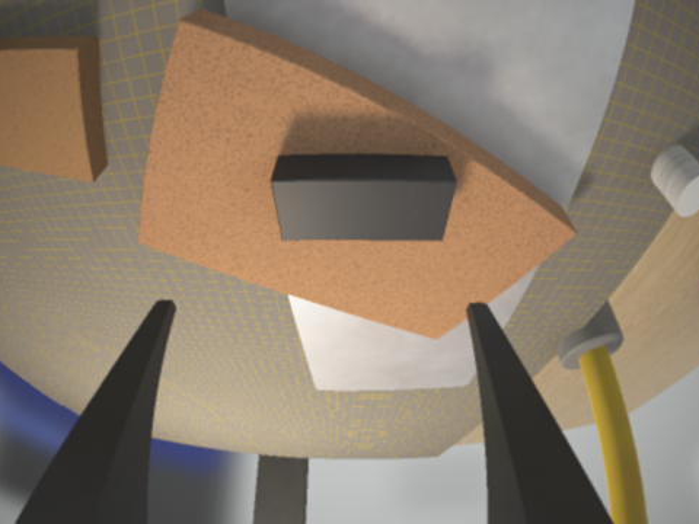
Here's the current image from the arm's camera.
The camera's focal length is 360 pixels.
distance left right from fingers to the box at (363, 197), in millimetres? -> Right 18mm.
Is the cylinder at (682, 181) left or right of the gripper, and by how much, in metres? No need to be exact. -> Right 0.23m.
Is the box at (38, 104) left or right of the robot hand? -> Left.
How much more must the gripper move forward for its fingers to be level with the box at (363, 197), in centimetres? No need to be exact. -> 6cm.
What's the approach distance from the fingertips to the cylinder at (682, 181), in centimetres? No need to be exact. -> 8cm.
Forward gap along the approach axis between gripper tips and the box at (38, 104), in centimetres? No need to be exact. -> 9cm.
